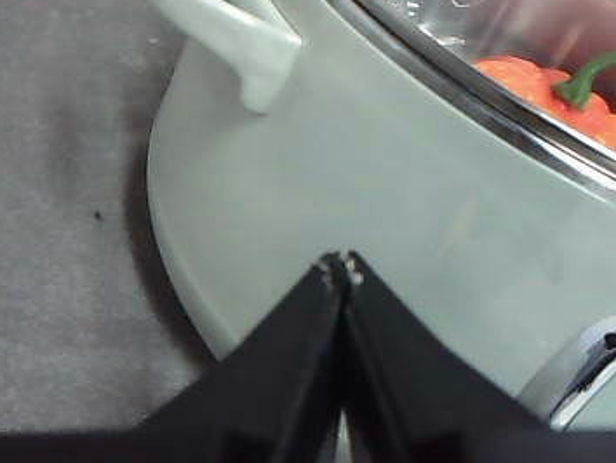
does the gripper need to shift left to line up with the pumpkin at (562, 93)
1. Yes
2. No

2

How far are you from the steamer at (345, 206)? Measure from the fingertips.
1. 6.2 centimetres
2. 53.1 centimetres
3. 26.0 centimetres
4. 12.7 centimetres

1

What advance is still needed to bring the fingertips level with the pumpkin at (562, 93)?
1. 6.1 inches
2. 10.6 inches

1

